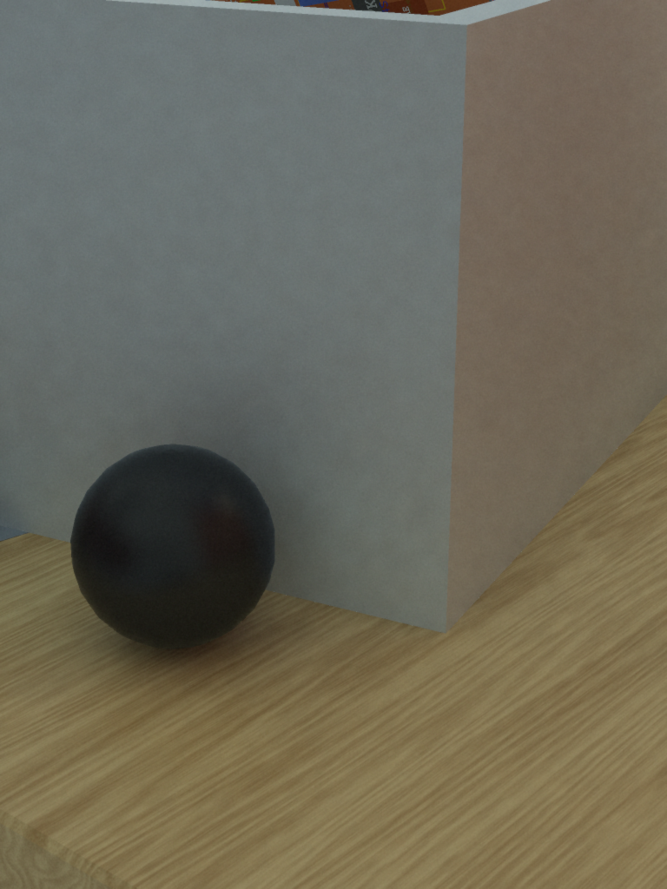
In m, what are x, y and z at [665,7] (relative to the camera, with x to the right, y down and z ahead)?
(0.113, -0.149, 0.547)

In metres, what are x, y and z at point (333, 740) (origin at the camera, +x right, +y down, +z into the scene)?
(0.000, 0.075, 0.407)

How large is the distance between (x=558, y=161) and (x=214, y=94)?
10.8cm

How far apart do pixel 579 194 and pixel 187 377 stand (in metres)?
0.136

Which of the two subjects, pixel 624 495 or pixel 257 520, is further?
pixel 624 495

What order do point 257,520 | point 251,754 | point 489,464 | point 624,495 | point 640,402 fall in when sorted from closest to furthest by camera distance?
point 251,754 → point 257,520 → point 489,464 → point 624,495 → point 640,402

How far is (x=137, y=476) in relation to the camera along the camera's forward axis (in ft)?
1.404

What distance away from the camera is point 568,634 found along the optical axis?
0.459 metres

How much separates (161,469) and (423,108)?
0.117m

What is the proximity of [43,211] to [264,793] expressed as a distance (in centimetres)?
19.0

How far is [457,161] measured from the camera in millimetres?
409

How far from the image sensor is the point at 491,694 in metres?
0.428

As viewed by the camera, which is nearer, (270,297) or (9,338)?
(270,297)

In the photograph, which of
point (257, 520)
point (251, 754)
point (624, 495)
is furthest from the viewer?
point (624, 495)

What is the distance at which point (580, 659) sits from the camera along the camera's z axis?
44.6cm

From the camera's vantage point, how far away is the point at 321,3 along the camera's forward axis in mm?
612

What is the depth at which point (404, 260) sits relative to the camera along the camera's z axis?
1.395 feet

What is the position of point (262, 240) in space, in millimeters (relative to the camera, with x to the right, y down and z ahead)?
(-20, -57, 443)

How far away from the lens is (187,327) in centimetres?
46.5

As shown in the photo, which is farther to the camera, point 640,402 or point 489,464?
point 640,402

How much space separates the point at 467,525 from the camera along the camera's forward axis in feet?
1.508

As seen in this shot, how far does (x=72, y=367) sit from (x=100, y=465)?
1.26 inches

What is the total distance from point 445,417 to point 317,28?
4.26 inches
